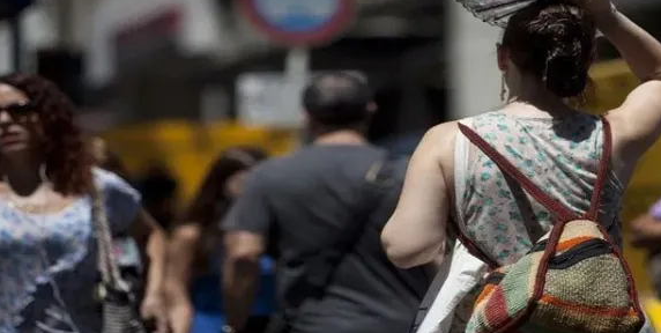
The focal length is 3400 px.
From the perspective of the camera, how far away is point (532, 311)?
23.4 ft

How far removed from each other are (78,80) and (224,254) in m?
25.4

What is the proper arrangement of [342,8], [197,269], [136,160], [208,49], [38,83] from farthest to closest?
[208,49] > [136,160] > [342,8] > [197,269] > [38,83]

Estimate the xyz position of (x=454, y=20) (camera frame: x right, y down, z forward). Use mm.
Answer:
(1438, -1692, 39372)

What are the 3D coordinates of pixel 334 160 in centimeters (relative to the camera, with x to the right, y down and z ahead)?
(1, -2, 1178)

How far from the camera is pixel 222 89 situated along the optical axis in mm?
71449

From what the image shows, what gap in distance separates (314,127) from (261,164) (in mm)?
233

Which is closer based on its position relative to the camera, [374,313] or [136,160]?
[374,313]

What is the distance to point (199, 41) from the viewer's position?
6071 centimetres

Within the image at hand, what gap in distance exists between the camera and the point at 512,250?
25.0ft

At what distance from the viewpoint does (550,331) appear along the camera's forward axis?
23.5ft

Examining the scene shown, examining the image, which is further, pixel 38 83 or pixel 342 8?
pixel 342 8

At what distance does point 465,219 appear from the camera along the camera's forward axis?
25.3 ft

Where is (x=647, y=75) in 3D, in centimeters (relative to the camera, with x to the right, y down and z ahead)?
(77, -22, 830)

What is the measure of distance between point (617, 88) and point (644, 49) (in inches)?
398

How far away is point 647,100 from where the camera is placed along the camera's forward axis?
813 centimetres

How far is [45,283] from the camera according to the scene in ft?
33.9

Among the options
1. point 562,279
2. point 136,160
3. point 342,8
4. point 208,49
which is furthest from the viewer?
point 208,49

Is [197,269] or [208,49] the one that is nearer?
[197,269]

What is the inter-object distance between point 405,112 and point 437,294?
4125 centimetres

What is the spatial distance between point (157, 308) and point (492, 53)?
2.71 m

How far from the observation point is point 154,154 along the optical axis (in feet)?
115

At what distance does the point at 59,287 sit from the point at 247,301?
7.10 ft
